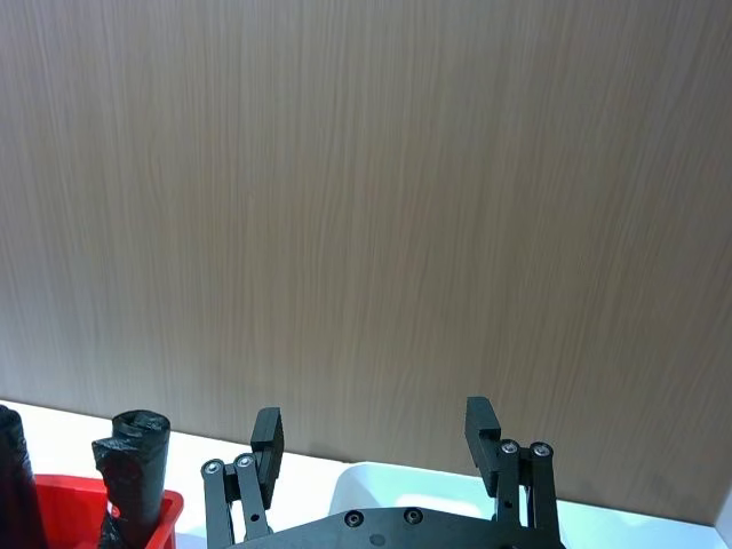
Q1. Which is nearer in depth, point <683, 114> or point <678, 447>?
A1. point <683, 114>

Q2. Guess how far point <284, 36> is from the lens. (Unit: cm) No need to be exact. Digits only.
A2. 42

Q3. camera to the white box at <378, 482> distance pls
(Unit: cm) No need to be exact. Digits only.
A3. 41

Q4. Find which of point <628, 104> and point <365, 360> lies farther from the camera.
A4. point <365, 360>

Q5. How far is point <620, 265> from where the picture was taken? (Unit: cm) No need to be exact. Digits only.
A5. 43

